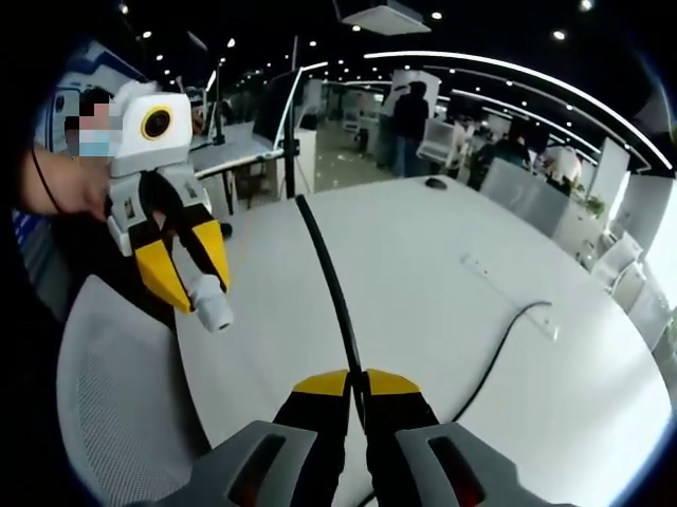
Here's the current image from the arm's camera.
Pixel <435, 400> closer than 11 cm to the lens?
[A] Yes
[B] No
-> [B]
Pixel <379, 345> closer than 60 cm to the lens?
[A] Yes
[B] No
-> [A]
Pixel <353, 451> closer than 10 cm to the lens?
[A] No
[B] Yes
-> [A]
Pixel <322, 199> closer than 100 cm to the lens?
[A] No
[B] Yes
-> [B]
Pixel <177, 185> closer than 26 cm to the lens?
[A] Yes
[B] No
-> [A]
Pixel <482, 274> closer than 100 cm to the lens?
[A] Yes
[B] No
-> [A]
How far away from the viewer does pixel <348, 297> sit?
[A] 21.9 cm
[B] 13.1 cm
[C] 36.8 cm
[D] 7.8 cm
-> [C]
